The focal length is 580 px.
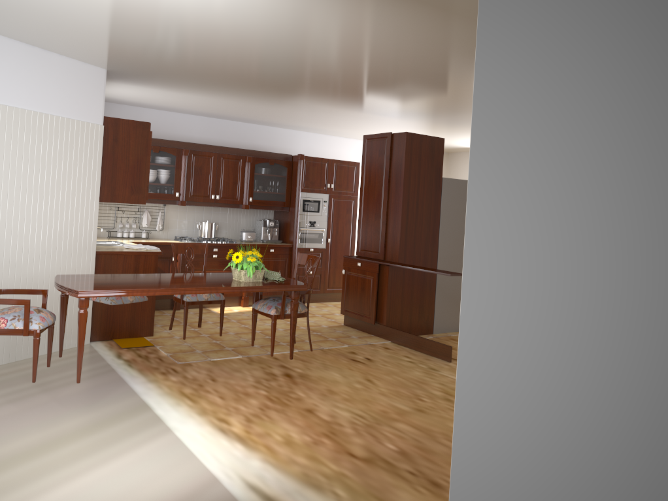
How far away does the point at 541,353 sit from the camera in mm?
1762

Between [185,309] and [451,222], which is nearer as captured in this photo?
[185,309]

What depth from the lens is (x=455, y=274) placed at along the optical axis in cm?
531

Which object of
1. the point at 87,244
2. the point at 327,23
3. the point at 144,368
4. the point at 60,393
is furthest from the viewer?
the point at 87,244

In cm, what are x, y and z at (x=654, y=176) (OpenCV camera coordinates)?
(115, -27, 206)

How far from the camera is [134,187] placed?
5373 millimetres

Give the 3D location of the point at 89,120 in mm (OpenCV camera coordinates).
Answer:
(-2128, -1129, 4949)

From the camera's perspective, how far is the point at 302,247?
7.95 meters

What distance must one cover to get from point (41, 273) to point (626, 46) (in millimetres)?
4429

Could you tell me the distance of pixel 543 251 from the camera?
5.67 feet

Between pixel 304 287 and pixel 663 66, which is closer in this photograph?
pixel 663 66

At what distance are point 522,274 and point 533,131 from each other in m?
0.42

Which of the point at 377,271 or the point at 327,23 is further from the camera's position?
the point at 377,271

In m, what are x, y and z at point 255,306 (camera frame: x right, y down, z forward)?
(-0.61, 0.43, 4.54)

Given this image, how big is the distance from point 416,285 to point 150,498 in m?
4.10

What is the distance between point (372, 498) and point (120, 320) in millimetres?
3441

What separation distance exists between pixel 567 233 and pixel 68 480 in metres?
2.45

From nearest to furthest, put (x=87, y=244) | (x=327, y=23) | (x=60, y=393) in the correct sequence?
(x=327, y=23)
(x=60, y=393)
(x=87, y=244)

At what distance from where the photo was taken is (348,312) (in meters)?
6.55

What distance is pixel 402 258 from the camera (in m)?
6.17

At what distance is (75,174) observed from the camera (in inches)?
192

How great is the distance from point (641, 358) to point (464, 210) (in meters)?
4.64

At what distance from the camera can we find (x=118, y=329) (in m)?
5.41
